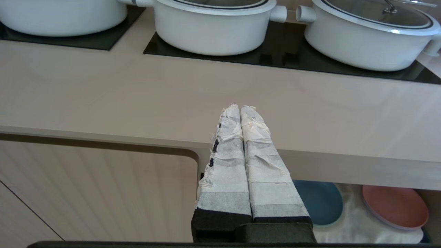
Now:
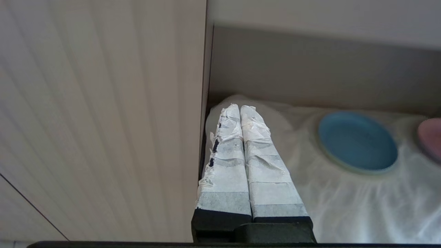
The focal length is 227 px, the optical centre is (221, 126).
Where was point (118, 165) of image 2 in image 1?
[141, 231]
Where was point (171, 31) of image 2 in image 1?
[177, 183]
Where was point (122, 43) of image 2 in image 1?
[149, 187]
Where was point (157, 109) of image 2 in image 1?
[168, 209]
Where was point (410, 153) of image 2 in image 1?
[354, 207]
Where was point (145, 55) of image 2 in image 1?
[163, 190]
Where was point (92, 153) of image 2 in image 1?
[124, 226]
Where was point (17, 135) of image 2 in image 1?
[77, 218]
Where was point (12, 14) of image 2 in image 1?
[92, 178]
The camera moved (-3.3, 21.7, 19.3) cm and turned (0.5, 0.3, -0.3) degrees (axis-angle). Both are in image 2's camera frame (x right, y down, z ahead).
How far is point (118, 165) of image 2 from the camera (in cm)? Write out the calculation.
In image 1: (141, 231)
Lens distortion: small
With the camera's turn undone = (141, 231) rotated by (-0.5, -0.3, 0.3) degrees = (139, 233)
Shift in y = 233 - 165 = 68 px
Pixels from centre = 233 - 126 = 107 px
Depth = (focal length · move down - pixels from centre · move ahead) / shift = (227 · 21.7 - 107 · 19.3) / 68 = (4925.9 - 2065.1) / 68 = 2860.8 / 68 = 42.1 cm
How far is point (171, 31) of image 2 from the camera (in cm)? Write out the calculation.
In image 1: (177, 183)
Lens distortion: small
With the camera's turn undone = (177, 183) rotated by (-0.5, -0.3, 0.3) degrees = (175, 185)
Shift in y = 185 - 31 = 154 px
Pixels from centre = 185 - 126 = 59 px
Depth = (focal length · move down - pixels from centre · move ahead) / shift = (227 · 21.7 - 59 · 19.3) / 154 = (4925.9 - 1138.7) / 154 = 3787.2 / 154 = 24.6 cm
